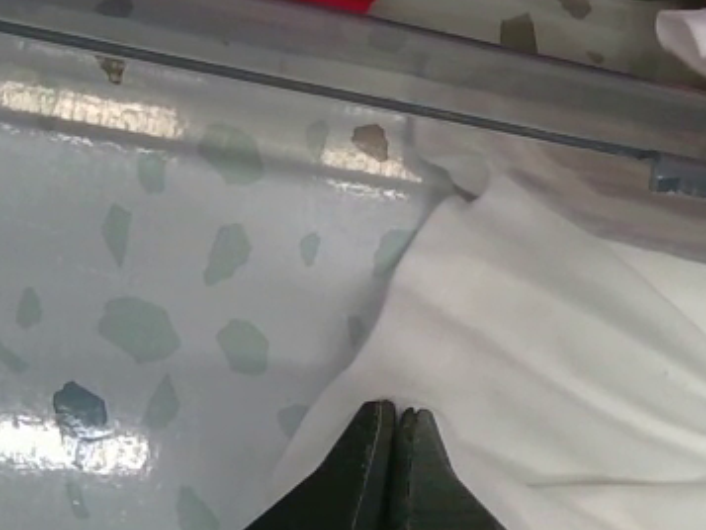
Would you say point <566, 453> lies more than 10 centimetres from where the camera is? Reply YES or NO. YES
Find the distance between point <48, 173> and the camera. Approximately 19.7 centimetres.
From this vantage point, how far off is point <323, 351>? 20.8 centimetres from the camera.
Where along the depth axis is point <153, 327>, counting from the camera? Depth: 20.2 centimetres.
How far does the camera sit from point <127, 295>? 20.1 centimetres, roughly.
